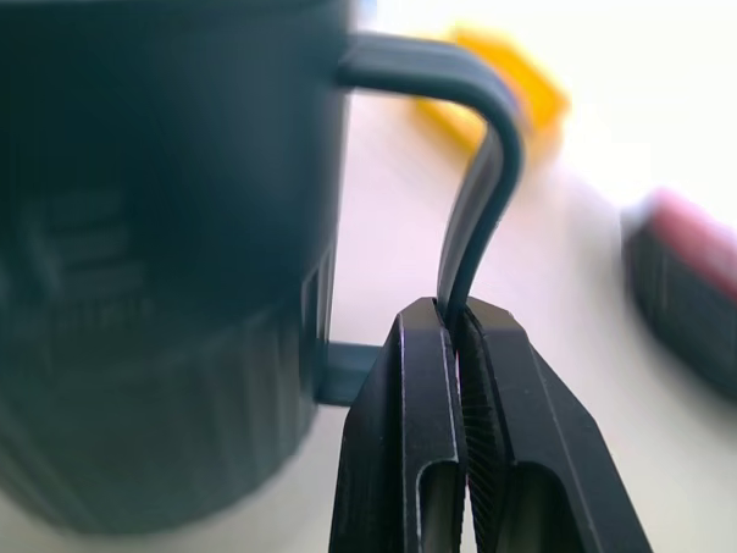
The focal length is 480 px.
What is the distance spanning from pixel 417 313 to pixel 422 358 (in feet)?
0.047

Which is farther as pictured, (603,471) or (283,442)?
(283,442)

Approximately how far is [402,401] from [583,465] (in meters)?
0.023

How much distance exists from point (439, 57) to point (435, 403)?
0.149ft

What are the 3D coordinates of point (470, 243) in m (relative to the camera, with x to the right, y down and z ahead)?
(0.016, -0.005, 0.077)

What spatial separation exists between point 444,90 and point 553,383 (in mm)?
42

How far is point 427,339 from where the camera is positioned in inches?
2.89

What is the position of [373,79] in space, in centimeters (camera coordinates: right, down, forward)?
(0.1, -2.6, 6.3)

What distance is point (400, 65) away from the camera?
0.063 m

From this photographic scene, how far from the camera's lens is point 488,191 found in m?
0.071

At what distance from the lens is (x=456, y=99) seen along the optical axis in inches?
2.52

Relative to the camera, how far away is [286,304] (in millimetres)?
76

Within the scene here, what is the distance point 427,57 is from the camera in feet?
0.207

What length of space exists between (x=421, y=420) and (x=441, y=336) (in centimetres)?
1.7

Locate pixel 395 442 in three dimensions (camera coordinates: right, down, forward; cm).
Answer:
(0.3, 2.1, 6.0)

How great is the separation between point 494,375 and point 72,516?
3.30 inches

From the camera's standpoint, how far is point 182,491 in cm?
9.1

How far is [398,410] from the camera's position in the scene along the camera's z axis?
63 millimetres

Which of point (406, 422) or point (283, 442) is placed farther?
point (283, 442)

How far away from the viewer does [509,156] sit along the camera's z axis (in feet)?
0.218
